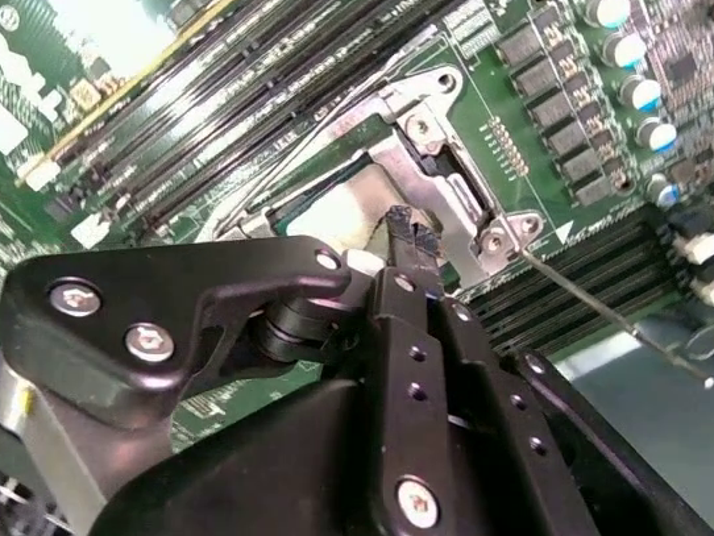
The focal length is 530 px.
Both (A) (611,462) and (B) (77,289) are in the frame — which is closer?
(B) (77,289)

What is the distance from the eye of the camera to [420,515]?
0.060 m

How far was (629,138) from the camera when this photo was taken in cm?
16.1

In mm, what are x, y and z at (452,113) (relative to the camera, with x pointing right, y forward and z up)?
(28, 156, 46)

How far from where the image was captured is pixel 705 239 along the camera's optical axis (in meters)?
0.160

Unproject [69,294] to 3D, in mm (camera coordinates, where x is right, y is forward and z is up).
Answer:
(-40, 72, -4)

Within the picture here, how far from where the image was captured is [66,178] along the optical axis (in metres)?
0.151

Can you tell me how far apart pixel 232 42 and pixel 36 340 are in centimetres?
10.4

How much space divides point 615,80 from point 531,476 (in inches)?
4.91

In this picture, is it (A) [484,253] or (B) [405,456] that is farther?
(A) [484,253]

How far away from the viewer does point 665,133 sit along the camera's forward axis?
151mm

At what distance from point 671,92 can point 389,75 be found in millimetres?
84

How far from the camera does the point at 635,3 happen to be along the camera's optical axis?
14.1 cm

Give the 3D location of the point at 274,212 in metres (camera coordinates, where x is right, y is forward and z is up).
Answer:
(-0.026, 0.166, 0.017)

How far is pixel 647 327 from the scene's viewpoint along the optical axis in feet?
0.643

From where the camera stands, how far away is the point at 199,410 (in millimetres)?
218

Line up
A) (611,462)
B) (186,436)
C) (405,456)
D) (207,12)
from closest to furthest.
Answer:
1. (405,456)
2. (611,462)
3. (207,12)
4. (186,436)

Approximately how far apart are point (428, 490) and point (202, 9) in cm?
13.2

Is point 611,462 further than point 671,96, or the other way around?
point 671,96

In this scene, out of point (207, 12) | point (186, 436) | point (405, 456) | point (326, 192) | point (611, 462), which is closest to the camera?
point (405, 456)

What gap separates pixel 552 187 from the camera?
16.9 centimetres

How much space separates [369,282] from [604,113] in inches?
3.62
